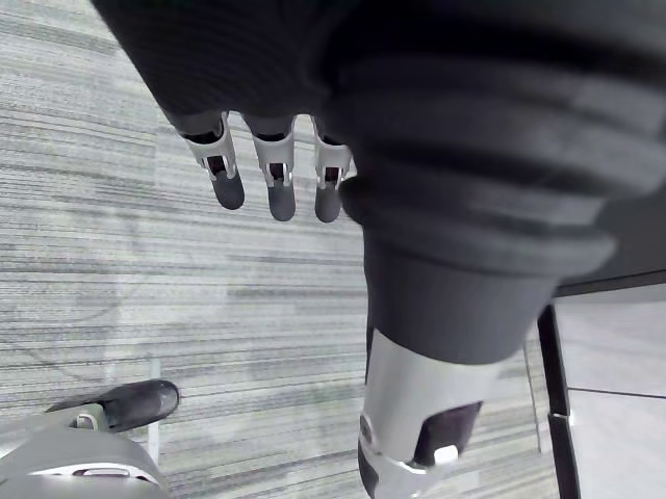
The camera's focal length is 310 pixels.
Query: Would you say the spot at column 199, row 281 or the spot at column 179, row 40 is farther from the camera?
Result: the spot at column 199, row 281
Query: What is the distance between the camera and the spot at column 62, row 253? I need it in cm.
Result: 51.1 cm
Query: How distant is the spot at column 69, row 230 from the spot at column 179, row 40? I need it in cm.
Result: 61.6 cm
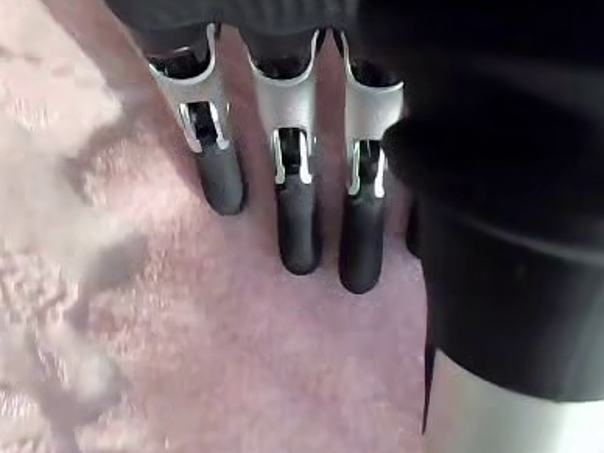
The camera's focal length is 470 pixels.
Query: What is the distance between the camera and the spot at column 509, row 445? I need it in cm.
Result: 5.5 cm
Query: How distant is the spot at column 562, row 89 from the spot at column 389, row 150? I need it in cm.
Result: 2.3 cm
